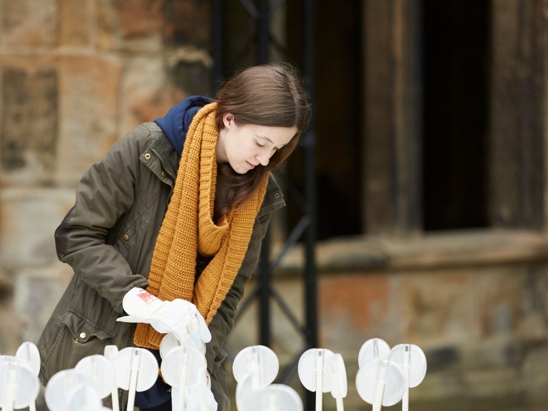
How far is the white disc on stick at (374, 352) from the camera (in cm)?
565.6
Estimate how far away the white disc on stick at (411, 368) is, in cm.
562.2
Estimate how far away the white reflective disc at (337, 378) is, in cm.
557.9
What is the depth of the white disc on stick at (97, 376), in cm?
544.2
